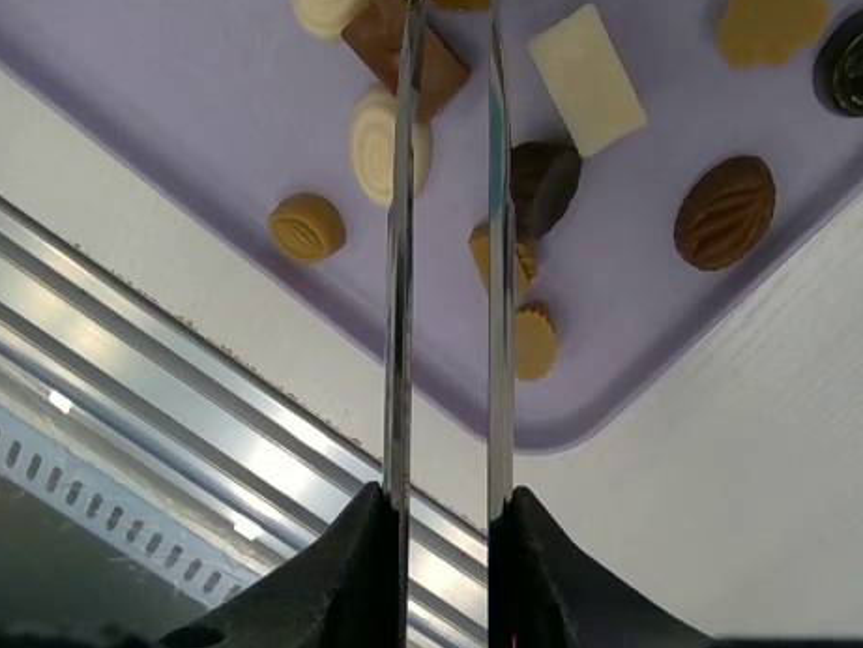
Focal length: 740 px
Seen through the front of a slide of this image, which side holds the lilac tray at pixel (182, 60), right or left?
left
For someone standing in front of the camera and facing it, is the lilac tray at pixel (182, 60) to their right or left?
right
